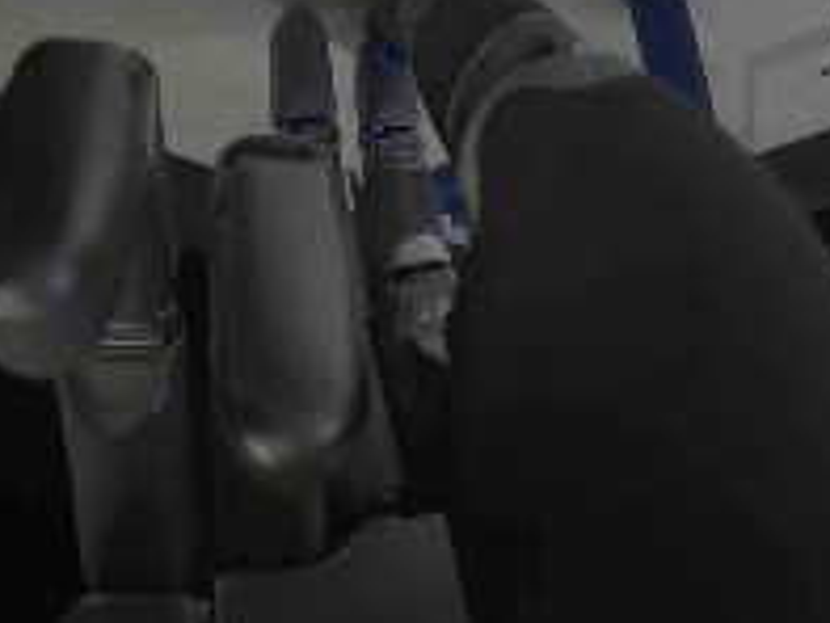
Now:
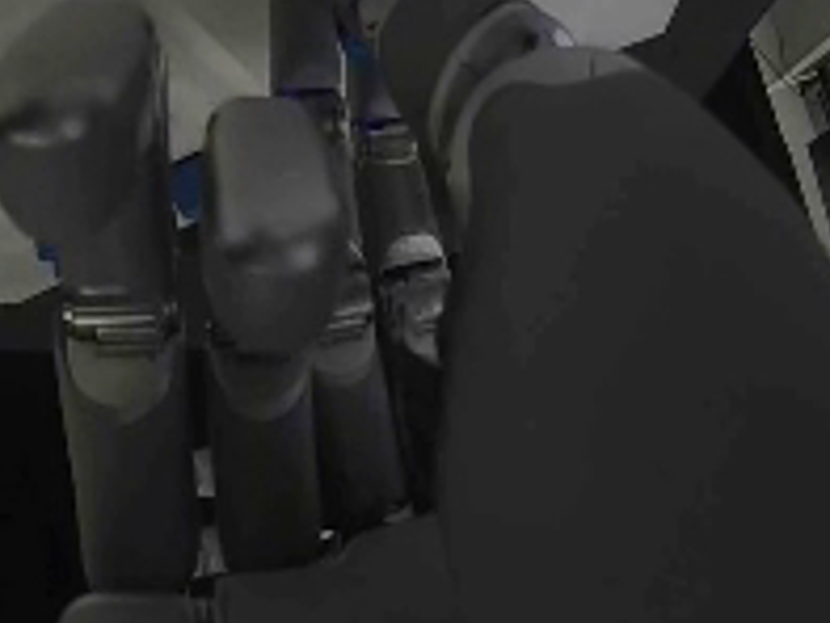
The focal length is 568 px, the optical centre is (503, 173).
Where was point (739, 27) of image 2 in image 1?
out of view
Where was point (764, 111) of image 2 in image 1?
out of view
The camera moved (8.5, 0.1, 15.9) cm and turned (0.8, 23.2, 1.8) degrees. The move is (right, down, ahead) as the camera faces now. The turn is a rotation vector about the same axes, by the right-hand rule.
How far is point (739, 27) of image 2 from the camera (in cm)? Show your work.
Same point in image 1: out of view, so can't triangulate
Depth ≈ 31.4 cm
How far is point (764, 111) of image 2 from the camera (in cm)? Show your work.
Same point in image 1: out of view, so can't triangulate
Depth ≈ 132.2 cm
